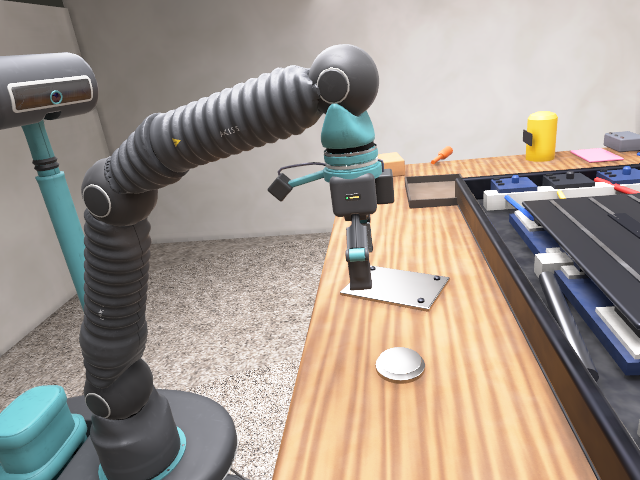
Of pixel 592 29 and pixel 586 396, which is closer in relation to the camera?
pixel 586 396

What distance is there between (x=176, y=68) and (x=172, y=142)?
2623 millimetres

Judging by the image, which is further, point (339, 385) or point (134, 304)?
point (134, 304)

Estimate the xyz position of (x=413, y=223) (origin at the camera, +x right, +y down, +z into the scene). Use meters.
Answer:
(0.232, -0.041, 1.140)

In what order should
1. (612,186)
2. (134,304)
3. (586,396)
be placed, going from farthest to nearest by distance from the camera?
(612,186)
(134,304)
(586,396)

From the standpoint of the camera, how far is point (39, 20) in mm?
2599

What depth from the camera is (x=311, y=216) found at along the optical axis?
319.7 centimetres

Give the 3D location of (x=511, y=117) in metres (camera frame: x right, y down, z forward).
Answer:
(1.168, -0.747, 2.800)

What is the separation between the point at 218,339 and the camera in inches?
83.63

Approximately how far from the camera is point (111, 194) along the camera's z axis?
0.641 meters

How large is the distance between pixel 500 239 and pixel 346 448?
0.498m

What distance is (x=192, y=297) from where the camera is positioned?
2.545 m

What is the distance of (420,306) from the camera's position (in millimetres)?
765

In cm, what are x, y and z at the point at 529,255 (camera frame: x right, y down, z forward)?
(41.3, 3.1, 90.4)

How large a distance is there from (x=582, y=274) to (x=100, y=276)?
76.9 cm

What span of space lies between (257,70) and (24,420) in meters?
2.416

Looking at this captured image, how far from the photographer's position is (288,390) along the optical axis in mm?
1744

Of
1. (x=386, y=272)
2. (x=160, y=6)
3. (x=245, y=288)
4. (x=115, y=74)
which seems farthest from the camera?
(x=115, y=74)

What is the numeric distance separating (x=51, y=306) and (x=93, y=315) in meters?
2.127

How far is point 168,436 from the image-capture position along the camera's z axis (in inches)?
36.22

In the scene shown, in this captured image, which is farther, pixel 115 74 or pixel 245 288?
pixel 115 74

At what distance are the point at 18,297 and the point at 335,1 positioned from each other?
7.729 ft

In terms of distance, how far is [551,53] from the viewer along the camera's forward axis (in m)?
2.643
